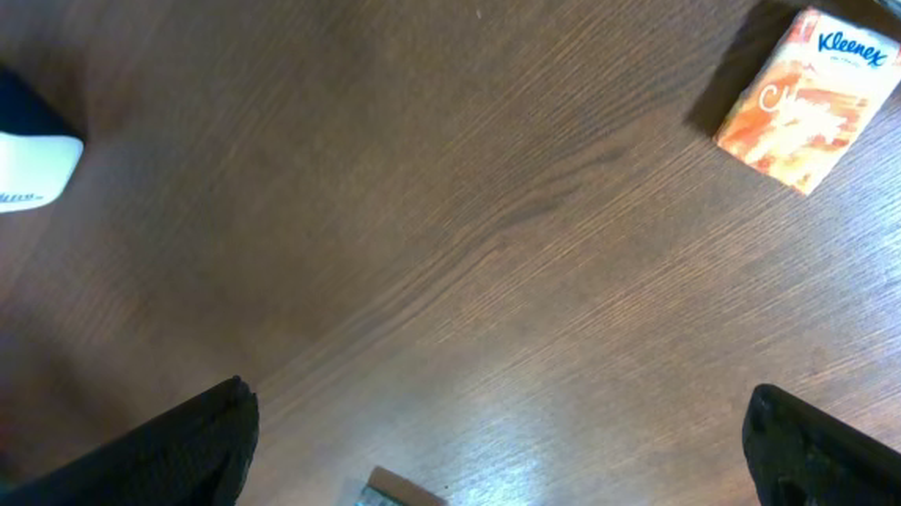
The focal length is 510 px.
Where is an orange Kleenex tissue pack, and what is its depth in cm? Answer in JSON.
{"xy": [834, 73], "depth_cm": 23.3}
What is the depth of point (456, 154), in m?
0.326
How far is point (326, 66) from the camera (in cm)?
33.0
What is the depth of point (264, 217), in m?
0.383
